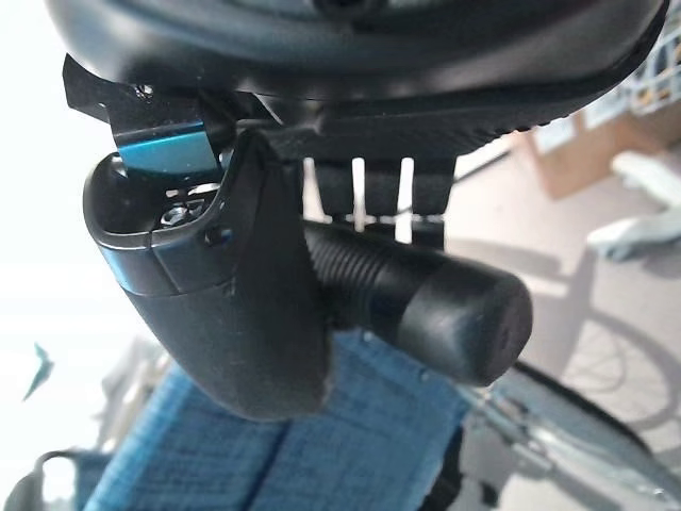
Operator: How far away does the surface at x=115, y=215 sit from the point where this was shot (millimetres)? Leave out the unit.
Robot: 59
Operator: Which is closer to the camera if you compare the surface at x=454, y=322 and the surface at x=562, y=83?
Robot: surface at x=562, y=83
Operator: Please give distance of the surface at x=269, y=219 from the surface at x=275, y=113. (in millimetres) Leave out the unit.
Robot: 22
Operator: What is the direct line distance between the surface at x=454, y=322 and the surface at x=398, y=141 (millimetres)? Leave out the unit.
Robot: 47
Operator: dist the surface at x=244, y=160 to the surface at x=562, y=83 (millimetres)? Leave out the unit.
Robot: 62
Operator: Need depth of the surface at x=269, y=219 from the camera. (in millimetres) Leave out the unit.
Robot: 70
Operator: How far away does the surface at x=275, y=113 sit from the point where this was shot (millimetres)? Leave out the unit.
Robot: 67
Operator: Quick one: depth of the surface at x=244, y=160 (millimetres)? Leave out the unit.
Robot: 63
